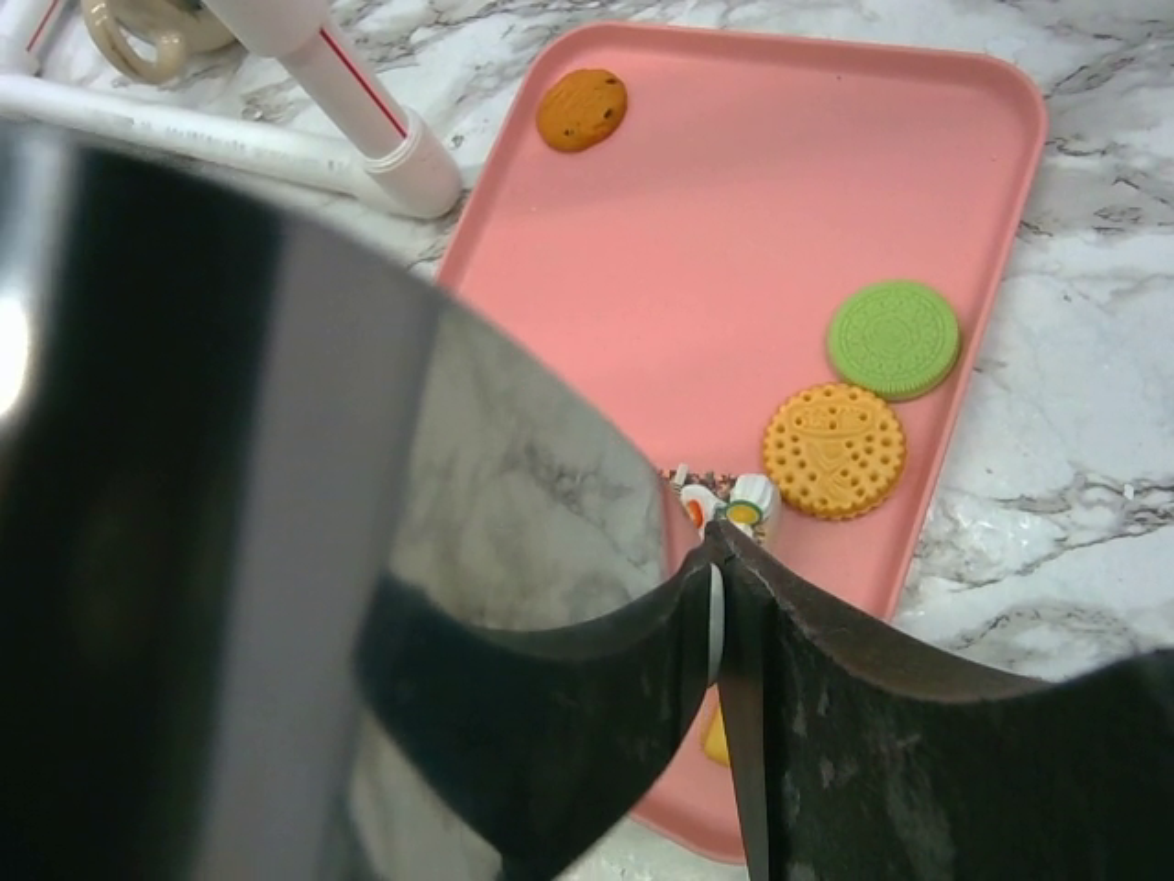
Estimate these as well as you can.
Query: Estimate how far the orange cookie at pixel [833, 445] lies from the pink tray at pixel [674, 265] in the physical scene. [centimetres] Digits only.
Result: 10.3
Query: How much jaw opening does the green macaron require in centimetres? Digits only.
Result: 4.4
Query: Verify: width of the orange cookie at pixel [833, 445] > 9 cm? Reply YES or NO.
Result: NO.
Query: I'm trying to tell which is farther from the camera, the pink tray or the green macaron.
Result: pink tray
